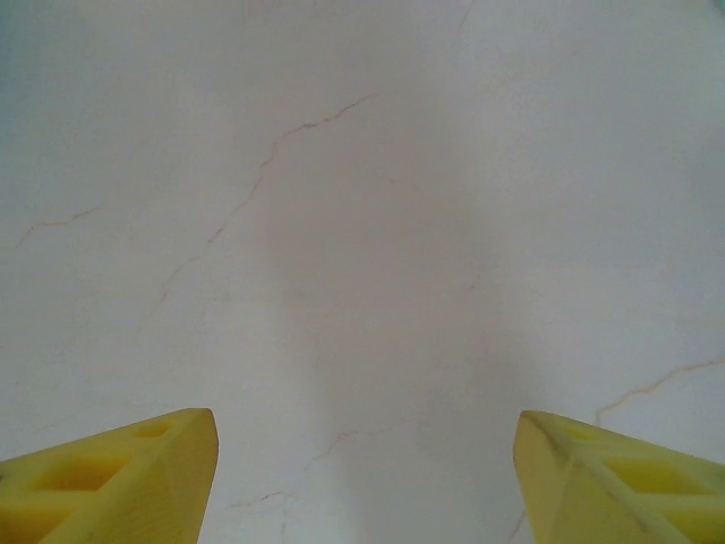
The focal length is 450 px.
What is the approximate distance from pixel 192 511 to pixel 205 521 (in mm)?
227

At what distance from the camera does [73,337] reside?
0.335 meters

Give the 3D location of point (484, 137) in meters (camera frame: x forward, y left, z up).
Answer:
(0.278, -0.078, 0.084)

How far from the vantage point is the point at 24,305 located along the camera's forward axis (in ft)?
1.171

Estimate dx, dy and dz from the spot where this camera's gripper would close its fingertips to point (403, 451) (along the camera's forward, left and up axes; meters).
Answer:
(0.154, -0.023, -0.067)

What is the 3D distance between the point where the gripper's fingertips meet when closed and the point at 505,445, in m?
0.170

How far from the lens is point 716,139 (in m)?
0.240

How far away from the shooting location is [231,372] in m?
0.290

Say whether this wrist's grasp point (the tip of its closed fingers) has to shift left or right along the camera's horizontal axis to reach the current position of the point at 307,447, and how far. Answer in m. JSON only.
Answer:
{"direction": "left", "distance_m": 0.033}

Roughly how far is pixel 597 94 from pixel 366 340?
202mm

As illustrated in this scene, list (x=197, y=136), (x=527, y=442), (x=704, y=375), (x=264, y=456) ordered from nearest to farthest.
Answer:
1. (x=527, y=442)
2. (x=704, y=375)
3. (x=264, y=456)
4. (x=197, y=136)

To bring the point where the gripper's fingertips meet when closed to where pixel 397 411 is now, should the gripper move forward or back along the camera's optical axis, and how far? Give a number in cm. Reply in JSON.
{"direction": "forward", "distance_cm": 16.1}

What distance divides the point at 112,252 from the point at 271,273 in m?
0.141

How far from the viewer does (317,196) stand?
0.992 feet

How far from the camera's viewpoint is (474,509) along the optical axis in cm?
23.2

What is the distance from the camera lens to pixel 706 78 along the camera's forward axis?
249mm

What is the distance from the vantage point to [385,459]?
0.250 m

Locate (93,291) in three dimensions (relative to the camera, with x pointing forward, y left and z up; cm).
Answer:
(33.9, 20.5, -1.5)

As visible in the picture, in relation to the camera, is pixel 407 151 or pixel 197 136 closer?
pixel 407 151

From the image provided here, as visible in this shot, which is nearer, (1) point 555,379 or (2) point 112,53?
(1) point 555,379

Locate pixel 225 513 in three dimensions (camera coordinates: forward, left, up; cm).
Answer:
(26.9, 8.2, -14.7)

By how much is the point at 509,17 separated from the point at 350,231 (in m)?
0.177

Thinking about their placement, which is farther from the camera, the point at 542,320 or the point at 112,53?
the point at 112,53

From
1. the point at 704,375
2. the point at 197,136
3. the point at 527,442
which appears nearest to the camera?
the point at 527,442

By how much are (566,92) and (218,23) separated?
0.282 metres

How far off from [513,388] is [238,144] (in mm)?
253

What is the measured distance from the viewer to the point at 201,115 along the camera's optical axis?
350mm
